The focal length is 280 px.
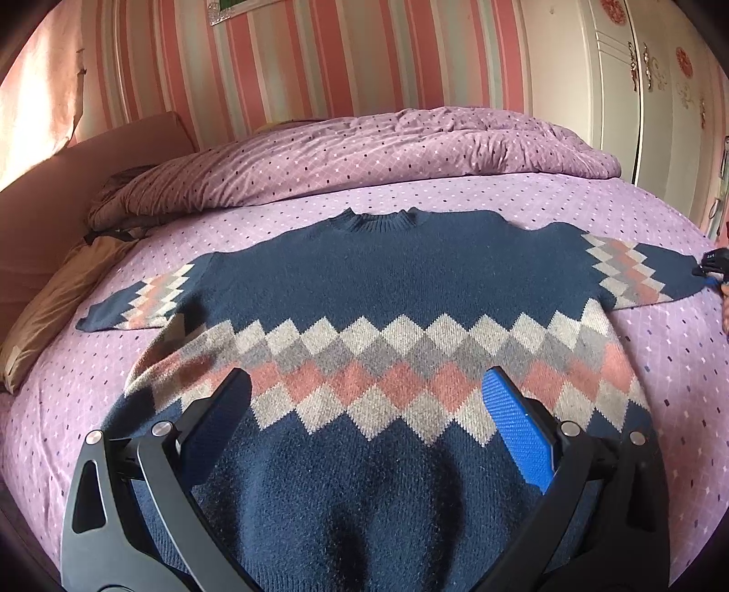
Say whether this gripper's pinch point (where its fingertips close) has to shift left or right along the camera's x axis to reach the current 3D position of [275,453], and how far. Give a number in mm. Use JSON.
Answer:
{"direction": "left", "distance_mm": 65}

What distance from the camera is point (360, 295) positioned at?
0.34m

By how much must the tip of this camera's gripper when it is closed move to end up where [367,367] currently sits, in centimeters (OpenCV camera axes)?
(0.3, 3.4, 11.9)

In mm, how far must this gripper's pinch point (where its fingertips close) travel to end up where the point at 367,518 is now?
104

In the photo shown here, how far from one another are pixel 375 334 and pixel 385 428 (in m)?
0.11

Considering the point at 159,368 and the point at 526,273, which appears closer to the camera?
the point at 159,368

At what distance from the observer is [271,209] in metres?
0.68

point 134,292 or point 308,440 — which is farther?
point 134,292

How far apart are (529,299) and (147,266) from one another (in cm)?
80.0

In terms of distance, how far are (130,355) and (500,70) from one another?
2.00 metres

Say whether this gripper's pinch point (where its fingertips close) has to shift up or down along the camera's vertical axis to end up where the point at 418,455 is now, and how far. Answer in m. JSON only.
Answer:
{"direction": "down", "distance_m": 0.080}

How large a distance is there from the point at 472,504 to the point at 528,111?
6.336 ft

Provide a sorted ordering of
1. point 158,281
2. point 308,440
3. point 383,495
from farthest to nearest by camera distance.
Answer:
point 158,281 → point 308,440 → point 383,495

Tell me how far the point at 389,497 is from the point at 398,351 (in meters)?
0.14

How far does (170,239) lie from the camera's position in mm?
659

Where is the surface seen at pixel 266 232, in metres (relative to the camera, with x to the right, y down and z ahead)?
(-0.208, -0.126, 0.561)

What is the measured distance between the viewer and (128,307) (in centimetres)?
39.9

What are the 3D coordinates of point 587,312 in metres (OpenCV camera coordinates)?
(0.241, 0.023, 0.234)

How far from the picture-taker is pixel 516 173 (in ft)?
2.27

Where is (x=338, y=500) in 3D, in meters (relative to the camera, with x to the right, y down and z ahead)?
(-0.017, 0.130, 0.140)

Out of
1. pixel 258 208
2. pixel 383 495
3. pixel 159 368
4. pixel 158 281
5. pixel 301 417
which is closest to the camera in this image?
pixel 383 495

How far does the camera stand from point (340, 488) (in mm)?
147

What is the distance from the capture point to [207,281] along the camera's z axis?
1.362 feet

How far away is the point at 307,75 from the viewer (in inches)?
48.76

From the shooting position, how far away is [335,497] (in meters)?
0.14

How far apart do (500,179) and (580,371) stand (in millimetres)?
608

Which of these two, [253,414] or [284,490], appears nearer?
[284,490]
